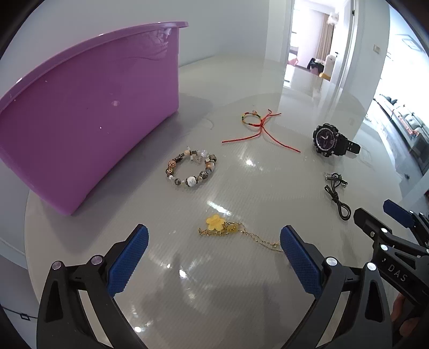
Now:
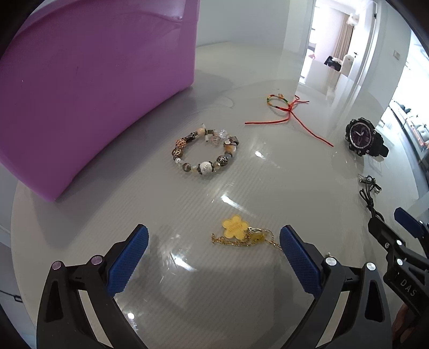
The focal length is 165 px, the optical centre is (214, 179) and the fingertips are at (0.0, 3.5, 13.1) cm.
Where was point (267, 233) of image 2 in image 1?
[238, 225]
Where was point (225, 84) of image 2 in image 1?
[207, 106]
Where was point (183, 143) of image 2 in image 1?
[173, 163]
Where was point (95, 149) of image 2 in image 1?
[105, 171]
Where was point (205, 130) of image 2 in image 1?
[190, 151]
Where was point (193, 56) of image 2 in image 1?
[176, 85]
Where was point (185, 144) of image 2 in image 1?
[175, 164]
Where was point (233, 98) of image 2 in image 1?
[212, 120]
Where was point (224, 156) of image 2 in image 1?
[205, 171]
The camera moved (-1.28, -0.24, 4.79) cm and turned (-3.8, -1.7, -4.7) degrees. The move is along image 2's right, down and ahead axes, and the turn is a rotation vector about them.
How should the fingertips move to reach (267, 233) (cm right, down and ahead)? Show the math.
In image 1: (238, 225)
Lens distortion: too large to triangulate
Depth ≈ 11.9 cm
Right of the camera ≈ 4.1 cm
Down from the camera ≈ 4.2 cm
Offset = (right, down, depth) - fingertips = (4.1, 4.2, 11.9) - (0.0, 3.5, 13.1) = (4.1, 0.7, -1.2) cm
Between the fingers? maybe
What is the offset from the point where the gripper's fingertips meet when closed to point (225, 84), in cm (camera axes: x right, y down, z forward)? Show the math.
In image 1: (207, 106)
Lens distortion: too large to triangulate
Depth ≈ 26.4 cm
Right of the camera ≈ 2.1 cm
Down from the camera ≈ -17.4 cm
Offset = (right, down, depth) - fingertips = (2.1, -17.4, 26.4) - (0.0, 3.5, 13.1) = (2.1, -20.9, 13.3) cm
Between the fingers? no
